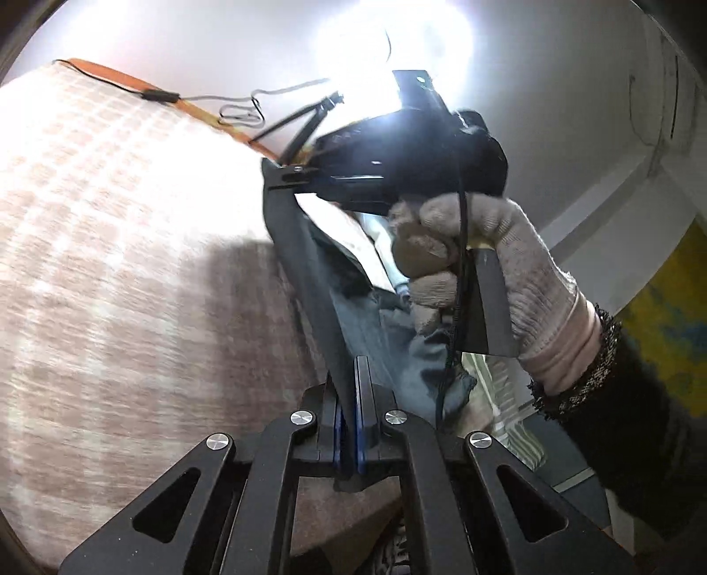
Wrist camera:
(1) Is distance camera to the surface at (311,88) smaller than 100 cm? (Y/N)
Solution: Y
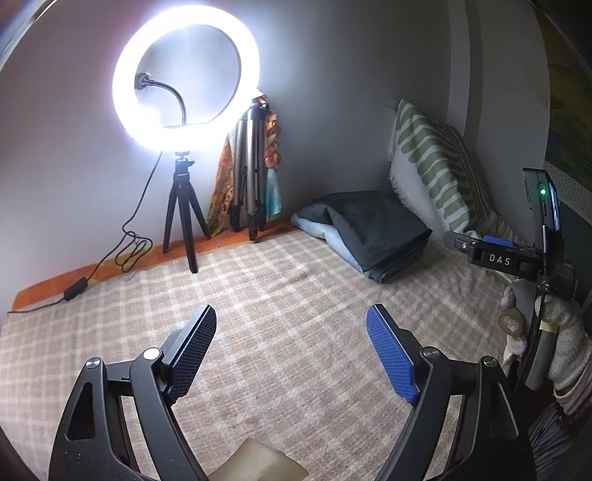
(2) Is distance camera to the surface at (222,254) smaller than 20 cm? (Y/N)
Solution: N
